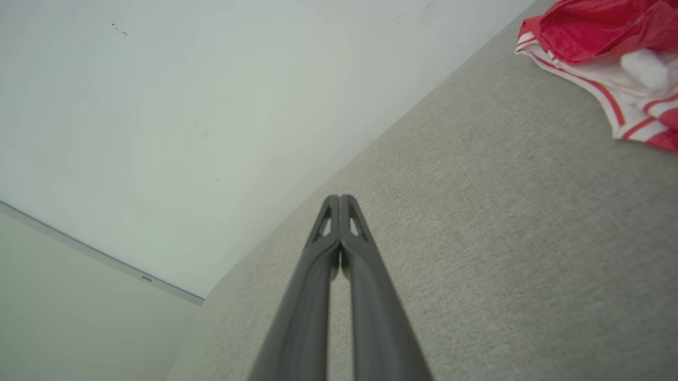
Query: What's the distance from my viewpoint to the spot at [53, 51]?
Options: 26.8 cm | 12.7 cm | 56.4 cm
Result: 56.4 cm
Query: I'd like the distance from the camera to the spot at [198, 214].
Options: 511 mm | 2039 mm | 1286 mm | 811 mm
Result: 811 mm
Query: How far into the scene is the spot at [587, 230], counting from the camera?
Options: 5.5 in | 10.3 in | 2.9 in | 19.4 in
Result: 5.5 in
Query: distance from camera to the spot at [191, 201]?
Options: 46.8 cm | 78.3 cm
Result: 78.3 cm
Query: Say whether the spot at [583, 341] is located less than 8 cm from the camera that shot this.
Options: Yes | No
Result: No
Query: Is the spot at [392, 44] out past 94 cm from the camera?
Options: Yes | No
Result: No
